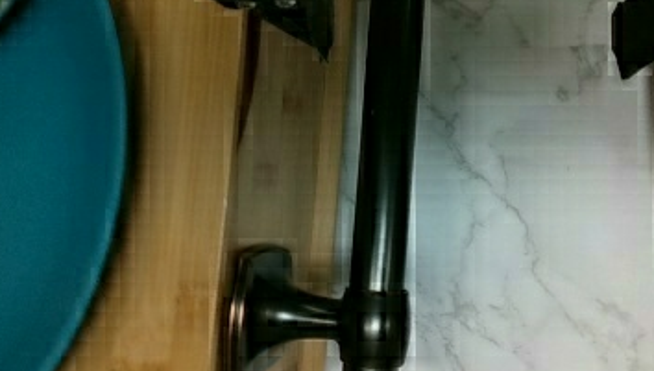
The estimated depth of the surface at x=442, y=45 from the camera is 29.9 centimeters.
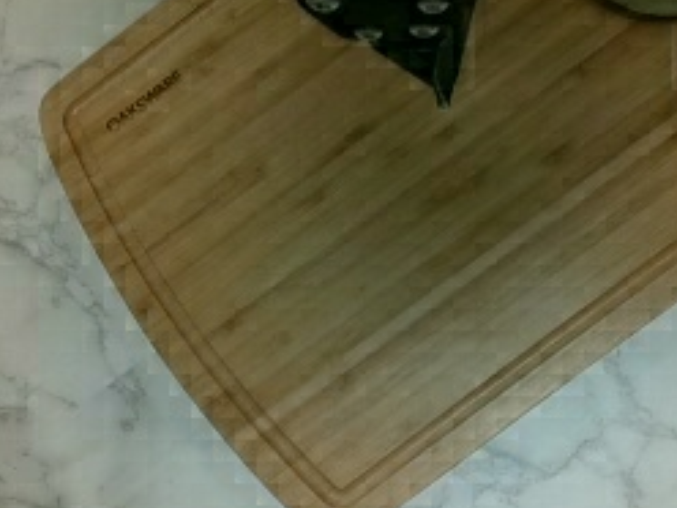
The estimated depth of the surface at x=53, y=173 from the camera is 48.9 centimeters.
